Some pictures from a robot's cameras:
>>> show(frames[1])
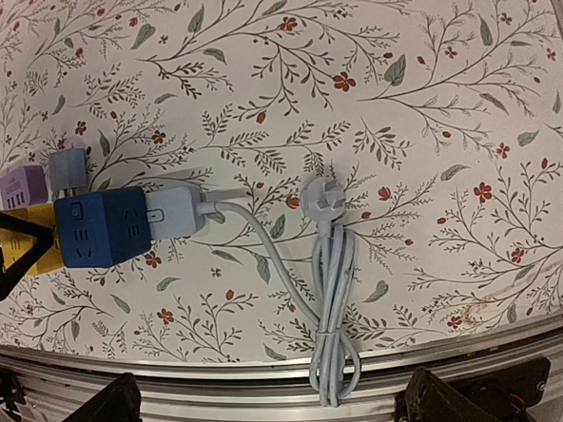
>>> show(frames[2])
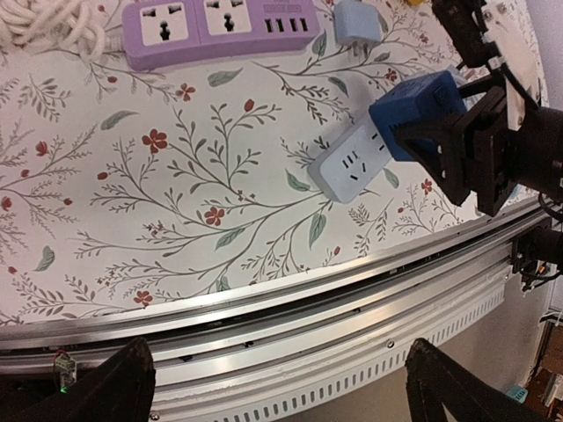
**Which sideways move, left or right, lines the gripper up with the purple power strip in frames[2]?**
left

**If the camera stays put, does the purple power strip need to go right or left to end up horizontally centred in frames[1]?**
right

